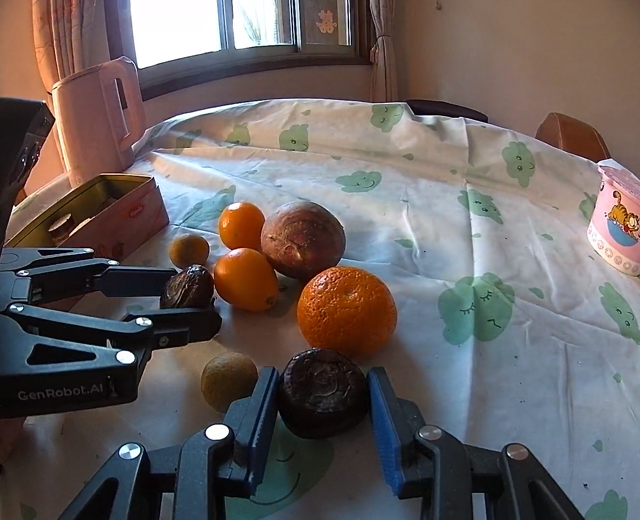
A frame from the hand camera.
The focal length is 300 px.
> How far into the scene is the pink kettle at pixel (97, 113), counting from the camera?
34.9 cm
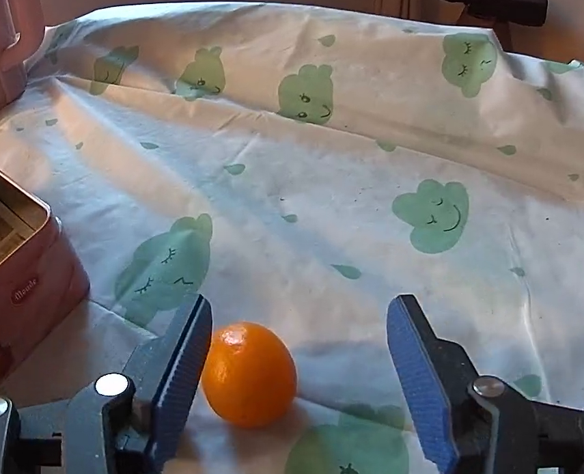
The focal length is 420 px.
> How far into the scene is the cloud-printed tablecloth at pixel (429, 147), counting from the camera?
26.8 cm
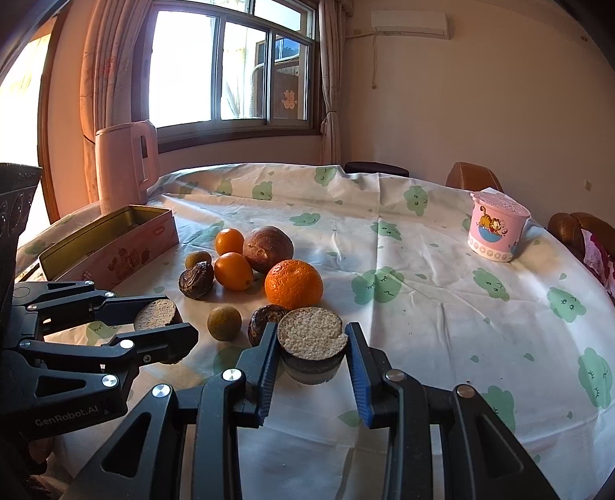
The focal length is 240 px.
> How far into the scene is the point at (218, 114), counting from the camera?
135.3 cm
